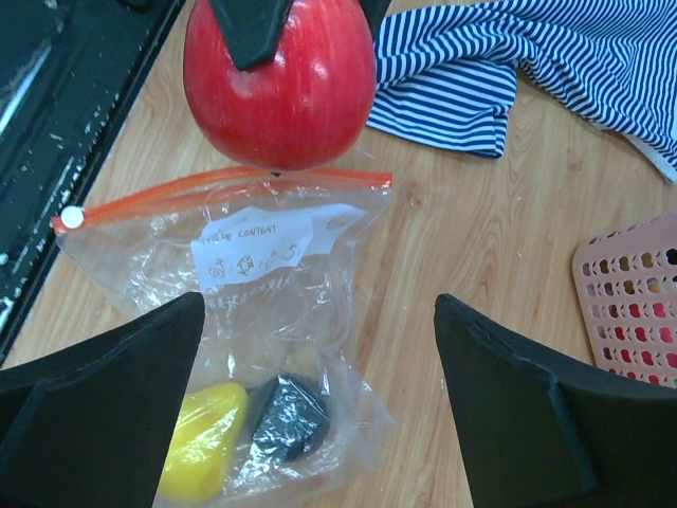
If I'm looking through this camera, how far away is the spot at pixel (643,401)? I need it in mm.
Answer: 51
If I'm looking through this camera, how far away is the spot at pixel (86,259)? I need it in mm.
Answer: 327
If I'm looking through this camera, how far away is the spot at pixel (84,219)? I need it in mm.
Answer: 301
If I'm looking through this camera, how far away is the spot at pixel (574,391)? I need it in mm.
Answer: 66
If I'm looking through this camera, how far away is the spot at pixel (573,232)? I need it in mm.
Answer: 472
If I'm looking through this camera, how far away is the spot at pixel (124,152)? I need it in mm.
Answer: 348
